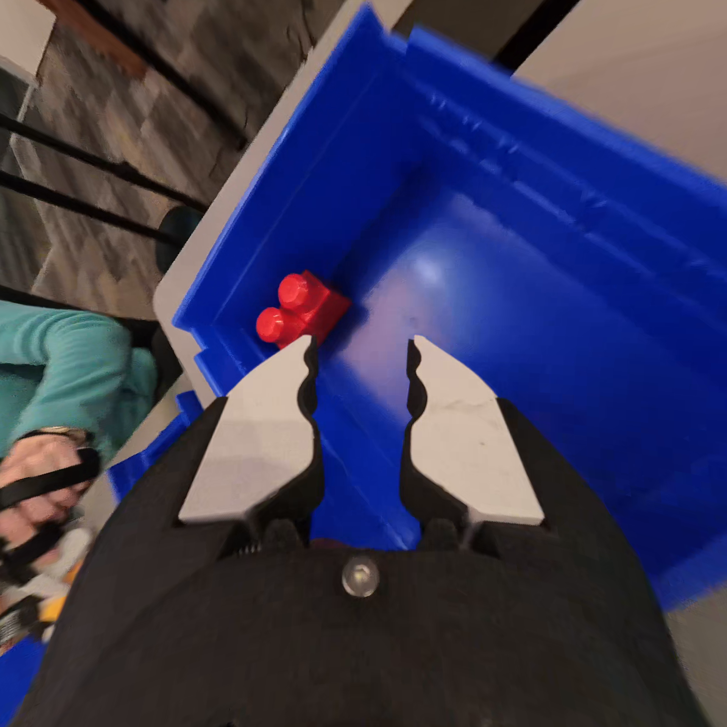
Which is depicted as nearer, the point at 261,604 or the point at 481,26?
the point at 261,604

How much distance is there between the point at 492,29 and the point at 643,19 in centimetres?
9.0

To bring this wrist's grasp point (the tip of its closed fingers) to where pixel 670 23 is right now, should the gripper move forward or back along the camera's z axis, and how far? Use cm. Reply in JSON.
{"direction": "forward", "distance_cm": 3.4}

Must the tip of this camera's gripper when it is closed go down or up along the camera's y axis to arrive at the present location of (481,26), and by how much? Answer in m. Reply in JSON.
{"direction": "up", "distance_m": 0.236}

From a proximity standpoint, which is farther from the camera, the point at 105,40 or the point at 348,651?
the point at 105,40

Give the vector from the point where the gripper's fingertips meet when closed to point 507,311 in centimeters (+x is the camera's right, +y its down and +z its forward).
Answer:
(10.0, -2.6, 6.9)

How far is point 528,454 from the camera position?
0.074m

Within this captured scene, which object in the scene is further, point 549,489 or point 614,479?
point 614,479

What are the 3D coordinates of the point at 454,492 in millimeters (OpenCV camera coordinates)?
(20, 28, 65)

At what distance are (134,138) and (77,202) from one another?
103.9 cm

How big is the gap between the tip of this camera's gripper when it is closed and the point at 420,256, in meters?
0.129

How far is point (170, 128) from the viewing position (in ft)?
5.428

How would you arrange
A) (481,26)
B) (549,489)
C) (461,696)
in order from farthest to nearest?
(481,26) > (549,489) > (461,696)

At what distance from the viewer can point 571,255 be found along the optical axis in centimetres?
17.9

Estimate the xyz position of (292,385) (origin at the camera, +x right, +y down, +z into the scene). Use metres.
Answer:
(-0.023, 0.007, 0.096)

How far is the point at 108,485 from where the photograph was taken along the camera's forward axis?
2.043 feet

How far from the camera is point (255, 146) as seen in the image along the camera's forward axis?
31.5 centimetres

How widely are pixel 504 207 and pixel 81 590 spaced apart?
0.241 metres

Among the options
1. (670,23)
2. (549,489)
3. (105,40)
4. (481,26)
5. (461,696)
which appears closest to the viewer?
(461,696)

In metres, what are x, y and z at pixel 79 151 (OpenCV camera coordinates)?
(-0.664, -0.496, 0.713)

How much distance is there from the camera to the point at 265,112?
1361 millimetres

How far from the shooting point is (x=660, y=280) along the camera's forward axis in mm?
137

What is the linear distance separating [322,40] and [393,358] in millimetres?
307

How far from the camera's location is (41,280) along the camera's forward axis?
2359 millimetres

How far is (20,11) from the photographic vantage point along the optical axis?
2.155 meters

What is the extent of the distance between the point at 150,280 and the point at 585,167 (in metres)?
2.101

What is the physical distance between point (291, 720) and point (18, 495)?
19.22 inches
